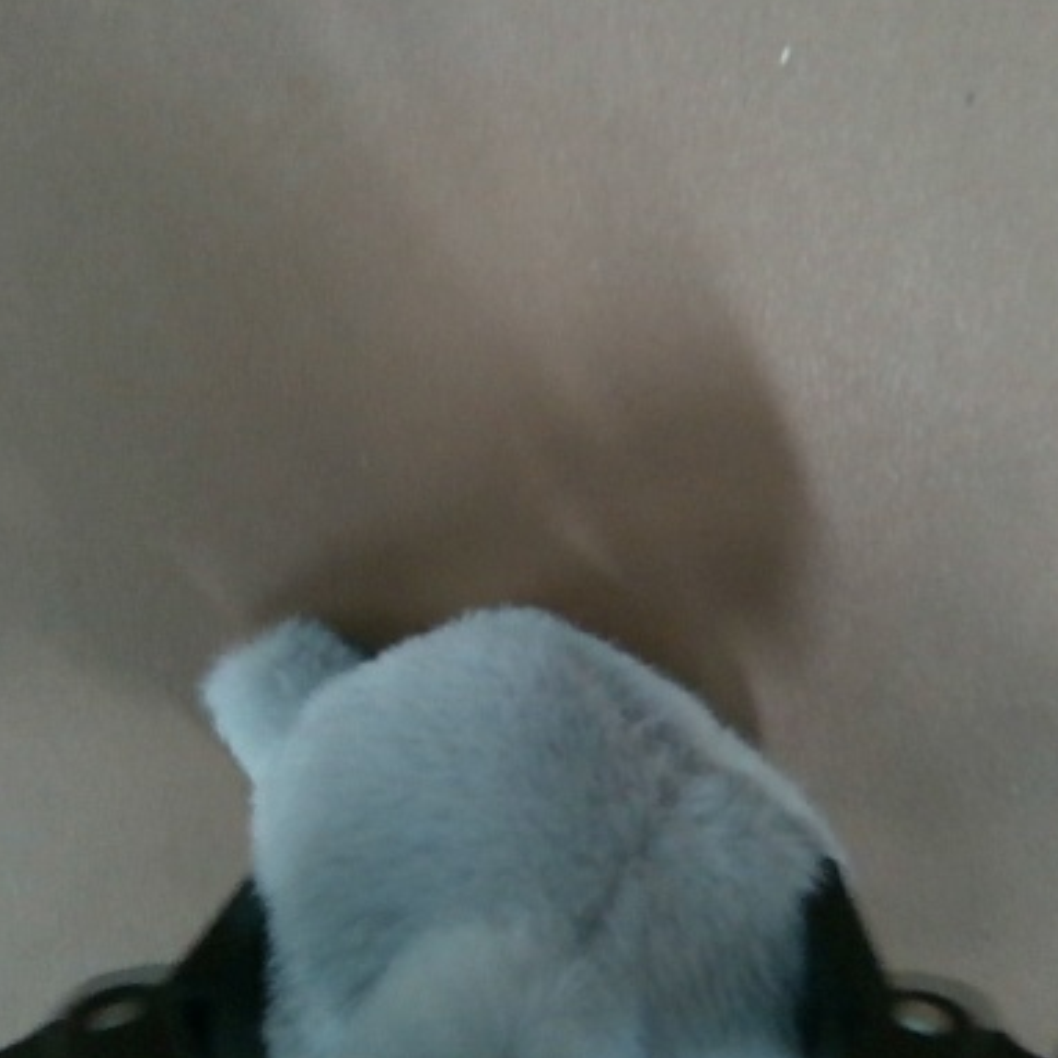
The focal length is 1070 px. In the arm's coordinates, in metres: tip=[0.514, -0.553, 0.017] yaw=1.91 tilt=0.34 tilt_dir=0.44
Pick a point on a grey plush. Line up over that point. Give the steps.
Grey plush: pixel (526, 921)
Where the gripper would land: (551, 848)
Error right in the picture ~ 0.000 m
Error up in the picture ~ 0.035 m (measured in the arm's xy plane; from this camera angle, the point appears below the landing spot)
Picture right, in the arm's axes = (cos(yaw), sin(yaw)) = (cos(1.91), sin(1.91)) = (-0.333, 0.943)
Picture up, in the arm's axes = (-sin(yaw), cos(yaw)) = (-0.943, -0.333)
Move = error right * picture right + error up * picture up = 0.000 * (-0.333, 0.943) + 0.035 * (-0.943, -0.333) = (-0.033, -0.012) m
Target = tip + move = (0.514, -0.553) + (-0.033, -0.012) = (0.481, -0.565) m
Length of the move = sqrt((-0.033)**2 + (-0.012)**2) = 0.035 m
Lined up already (within 0.02 m)? 0.035 >= 0.02, so no
